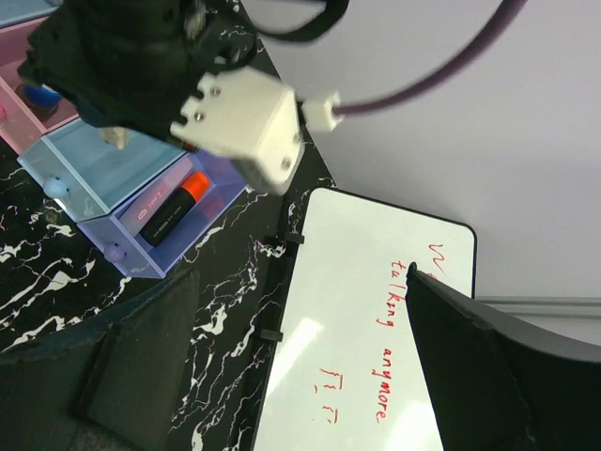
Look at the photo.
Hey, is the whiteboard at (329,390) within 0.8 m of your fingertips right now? yep
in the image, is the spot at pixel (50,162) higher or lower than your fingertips higher
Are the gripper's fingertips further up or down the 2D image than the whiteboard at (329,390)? up
